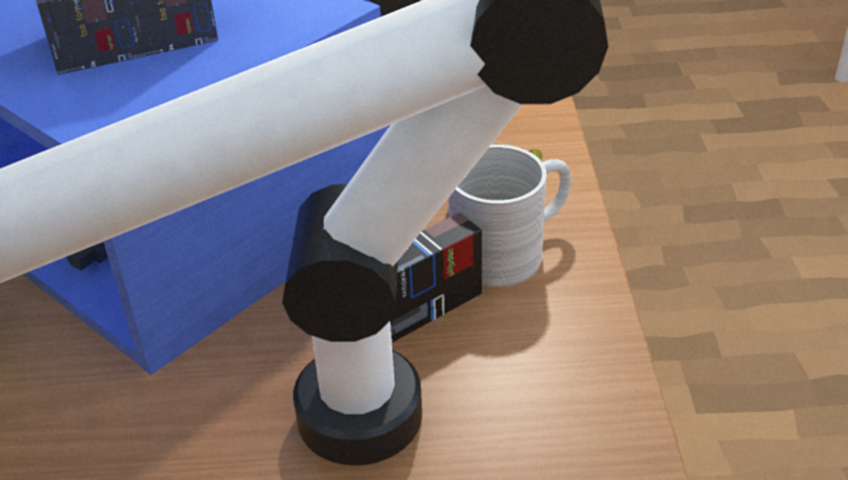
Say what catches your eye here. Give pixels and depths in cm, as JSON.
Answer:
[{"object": "box", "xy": [437, 274], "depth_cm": 80.9}]

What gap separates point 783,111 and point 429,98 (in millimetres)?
1868

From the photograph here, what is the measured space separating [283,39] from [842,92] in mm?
1807

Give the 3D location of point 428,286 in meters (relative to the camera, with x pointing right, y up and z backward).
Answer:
(0.003, -0.035, -0.809)

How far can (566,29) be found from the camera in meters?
0.52

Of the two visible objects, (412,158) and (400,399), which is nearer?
(412,158)

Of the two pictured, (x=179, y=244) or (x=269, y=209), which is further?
(x=269, y=209)

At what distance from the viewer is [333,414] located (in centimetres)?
72.0

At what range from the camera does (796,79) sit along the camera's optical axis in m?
2.33

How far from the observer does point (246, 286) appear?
0.84 m

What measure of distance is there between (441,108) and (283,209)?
0.977ft

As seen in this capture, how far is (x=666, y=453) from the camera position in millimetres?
729

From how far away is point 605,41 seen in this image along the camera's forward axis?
52.2 centimetres

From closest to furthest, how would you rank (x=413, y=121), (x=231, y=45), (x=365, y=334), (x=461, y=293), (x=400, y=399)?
1. (x=413, y=121)
2. (x=365, y=334)
3. (x=400, y=399)
4. (x=231, y=45)
5. (x=461, y=293)

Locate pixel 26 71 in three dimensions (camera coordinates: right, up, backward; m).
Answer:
(-0.285, 0.121, -0.765)

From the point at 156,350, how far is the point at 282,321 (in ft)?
0.33

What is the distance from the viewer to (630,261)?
1.89m

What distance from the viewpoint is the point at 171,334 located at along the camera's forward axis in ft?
2.62
